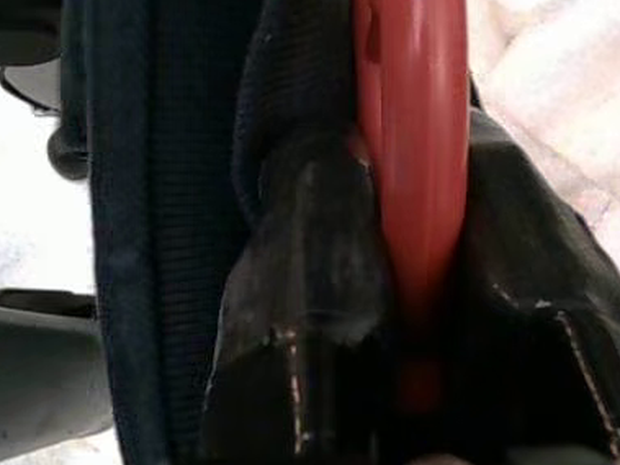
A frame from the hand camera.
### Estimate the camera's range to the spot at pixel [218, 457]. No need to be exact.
0.06 metres.

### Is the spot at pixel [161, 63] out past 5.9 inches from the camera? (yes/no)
No.

